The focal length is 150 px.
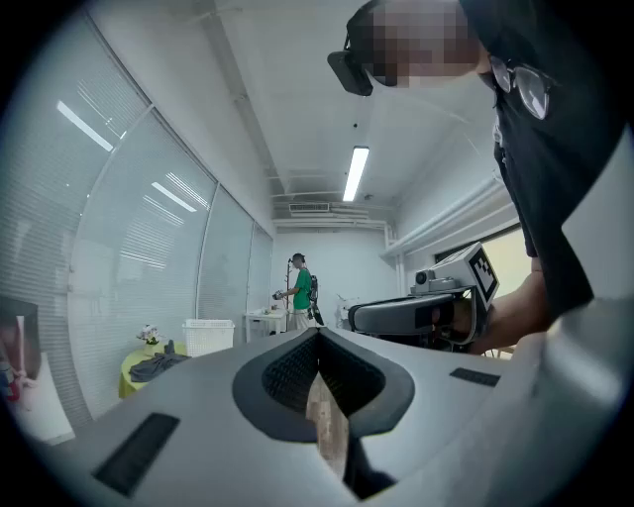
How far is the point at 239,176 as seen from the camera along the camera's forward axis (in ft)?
6.321

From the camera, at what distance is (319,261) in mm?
3618

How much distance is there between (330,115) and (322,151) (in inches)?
26.57

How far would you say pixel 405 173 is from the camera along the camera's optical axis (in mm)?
2527

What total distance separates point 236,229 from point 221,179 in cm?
70.9

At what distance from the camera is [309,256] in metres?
3.655

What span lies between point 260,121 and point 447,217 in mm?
2894

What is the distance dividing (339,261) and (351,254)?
35.3 centimetres

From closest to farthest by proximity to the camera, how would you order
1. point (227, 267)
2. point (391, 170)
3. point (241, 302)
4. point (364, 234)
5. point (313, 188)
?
point (227, 267) < point (241, 302) < point (391, 170) < point (313, 188) < point (364, 234)

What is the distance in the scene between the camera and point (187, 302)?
109.7 cm

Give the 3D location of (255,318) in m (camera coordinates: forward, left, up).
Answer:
(2.065, 0.936, -0.983)

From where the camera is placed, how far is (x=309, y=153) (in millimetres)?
2364

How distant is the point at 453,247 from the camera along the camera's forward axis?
199.5 cm

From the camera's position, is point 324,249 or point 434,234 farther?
point 324,249

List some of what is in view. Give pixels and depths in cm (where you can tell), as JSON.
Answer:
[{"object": "green shirt", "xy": [303, 292], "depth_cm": 240.2}, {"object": "yellow-green cloth", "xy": [127, 385]}, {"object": "white basket", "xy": [209, 337], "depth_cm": 80.9}]

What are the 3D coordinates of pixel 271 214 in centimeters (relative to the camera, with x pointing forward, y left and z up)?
(345.8, 108.6, 94.3)

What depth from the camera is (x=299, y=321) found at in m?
2.303

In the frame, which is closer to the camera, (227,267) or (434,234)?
(227,267)
